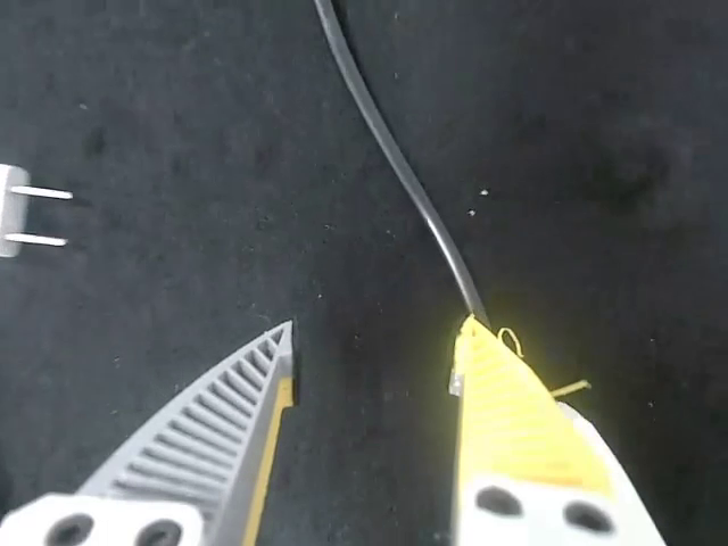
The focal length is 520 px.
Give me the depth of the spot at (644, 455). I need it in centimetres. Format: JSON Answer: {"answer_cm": 14.9}
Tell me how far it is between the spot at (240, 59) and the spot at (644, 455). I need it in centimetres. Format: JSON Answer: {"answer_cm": 16.1}
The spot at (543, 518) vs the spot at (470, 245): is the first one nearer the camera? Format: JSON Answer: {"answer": true}
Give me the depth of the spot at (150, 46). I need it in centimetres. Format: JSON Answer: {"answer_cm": 14.7}
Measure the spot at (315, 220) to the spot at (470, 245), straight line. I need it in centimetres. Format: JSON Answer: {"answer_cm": 4.5}
